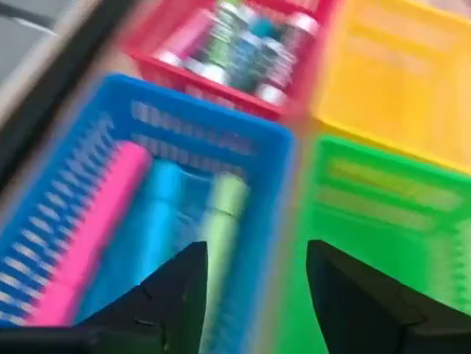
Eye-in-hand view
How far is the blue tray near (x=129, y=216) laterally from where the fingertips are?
7.1cm to the left
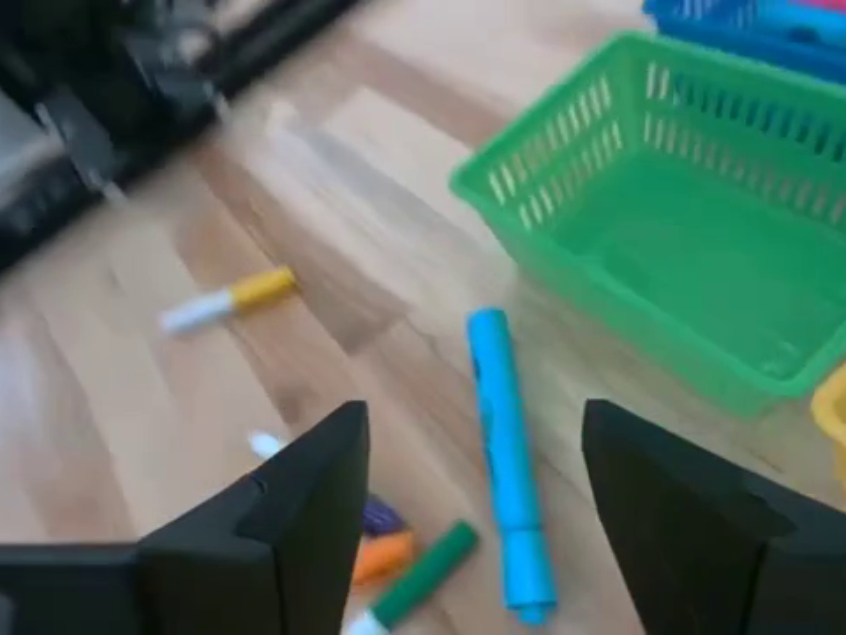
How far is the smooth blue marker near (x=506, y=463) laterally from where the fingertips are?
2.1cm to the right
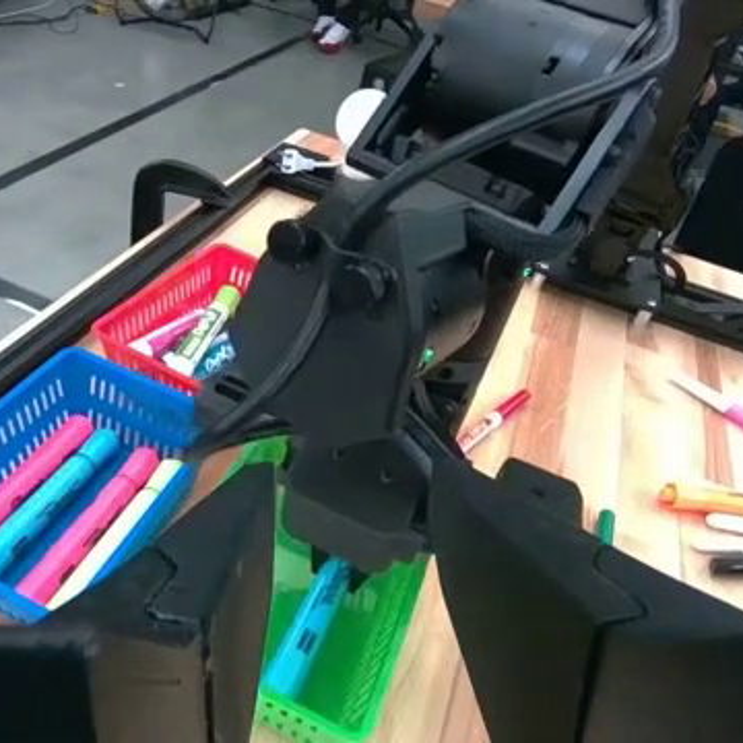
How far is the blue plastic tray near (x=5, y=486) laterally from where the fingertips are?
17.5cm to the left
